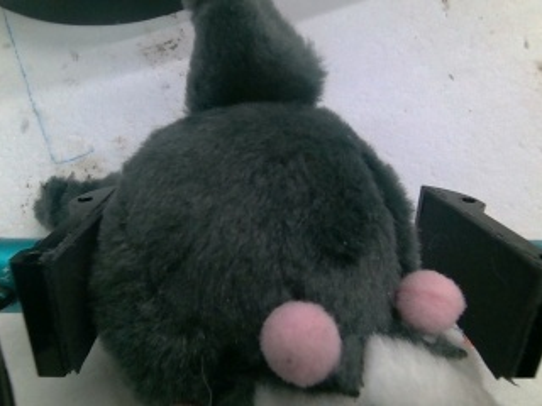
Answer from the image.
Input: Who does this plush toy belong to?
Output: I can't tell who owns the plush toy from the photo.
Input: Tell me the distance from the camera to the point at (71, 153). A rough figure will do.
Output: 0.12 m.
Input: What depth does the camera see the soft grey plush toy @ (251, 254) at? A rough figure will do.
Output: 0.06 m.
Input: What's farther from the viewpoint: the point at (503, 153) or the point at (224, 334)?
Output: The point at (503, 153).
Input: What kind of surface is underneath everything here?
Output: It's a white surface with some dark specks and smudges and a thin blue line drawn on it.
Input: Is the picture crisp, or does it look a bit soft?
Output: A bit soft and grainy
